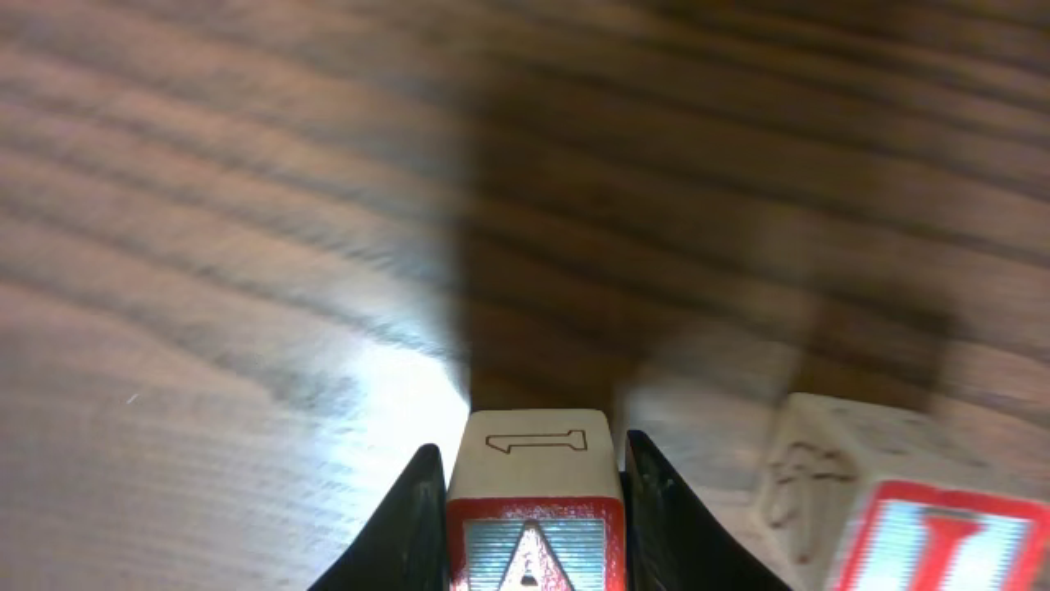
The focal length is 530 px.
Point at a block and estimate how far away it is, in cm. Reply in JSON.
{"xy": [537, 532], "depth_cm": 7.8}
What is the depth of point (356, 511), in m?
0.122
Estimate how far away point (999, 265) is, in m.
0.102
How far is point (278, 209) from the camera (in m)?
0.106
